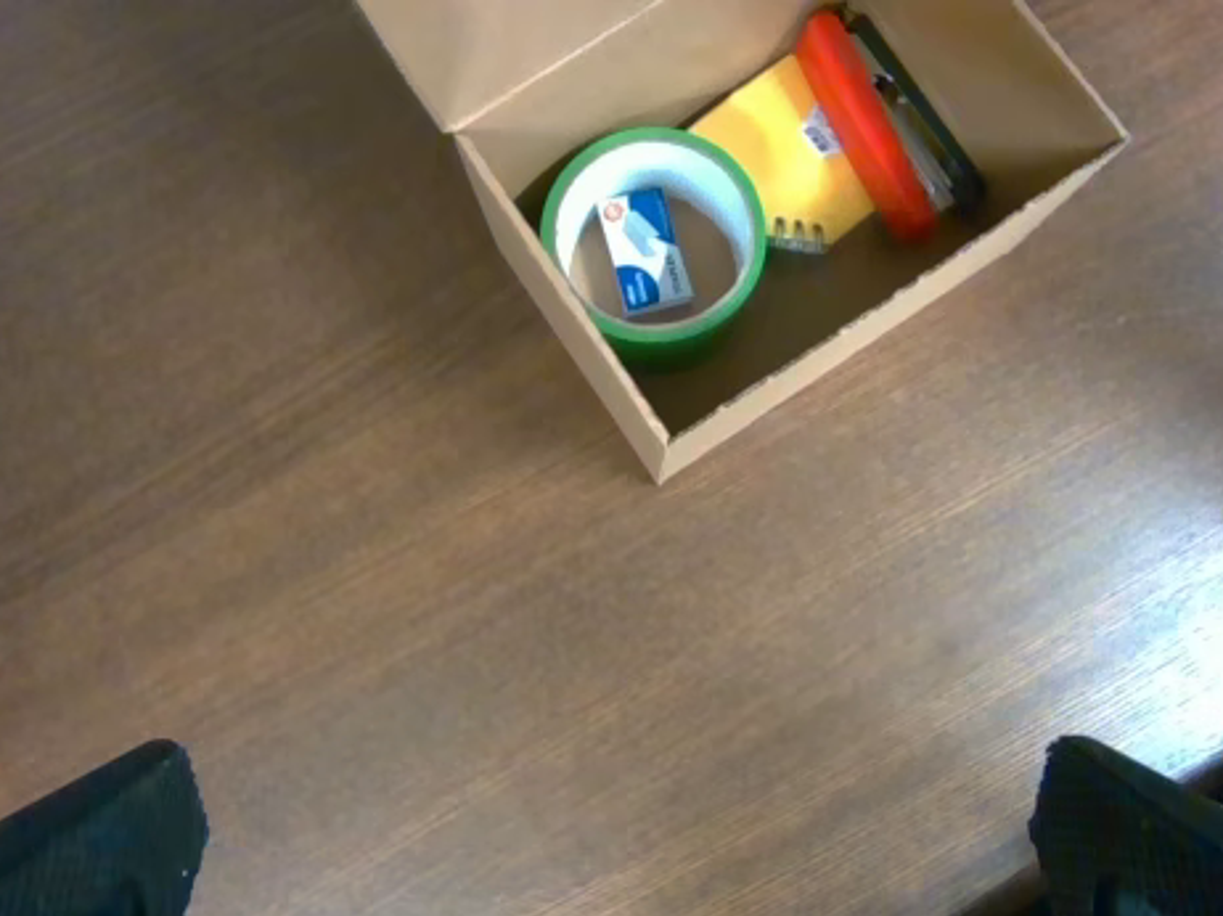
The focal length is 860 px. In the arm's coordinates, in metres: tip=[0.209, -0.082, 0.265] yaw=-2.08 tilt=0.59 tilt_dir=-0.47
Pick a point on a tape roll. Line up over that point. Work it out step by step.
Tape roll: pixel (641, 157)
Going straight down, the gripper lands at: (646, 644)
Offset right in the image ~ -0.001 m
Offset up in the image ~ 0.200 m
Image right, in the arm's axes = (cos(yaw), sin(yaw)) = (cos(-2.08), sin(-2.08)) = (-0.487, -0.873)
Image up, in the arm's axes = (-sin(yaw), cos(yaw)) = (0.873, -0.487)
Move = offset right * image right + offset up * image up = -0.001 * (-0.487, -0.873) + 0.200 * (0.873, -0.487) = (0.175, -0.097) m
Goal = tip + move = (0.209, -0.082) + (0.175, -0.097) = (0.384, -0.179) m
Length of the move = sqrt(0.175**2 + (-0.097)**2) = 0.200 m
Lined up before the move (within 0.02 m)? 0.200 >= 0.02, so no
